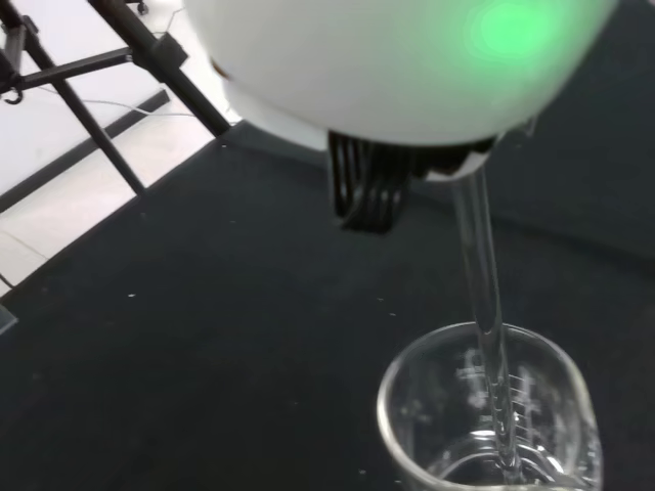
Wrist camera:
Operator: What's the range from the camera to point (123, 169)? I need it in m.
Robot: 1.008 m
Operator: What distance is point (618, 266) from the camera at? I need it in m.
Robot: 0.355 m
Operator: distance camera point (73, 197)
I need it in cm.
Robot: 202.9 cm
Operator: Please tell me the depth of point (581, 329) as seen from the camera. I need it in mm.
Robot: 330 mm
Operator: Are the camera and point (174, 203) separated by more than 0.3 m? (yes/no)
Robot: yes
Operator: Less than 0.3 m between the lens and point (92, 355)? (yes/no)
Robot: no
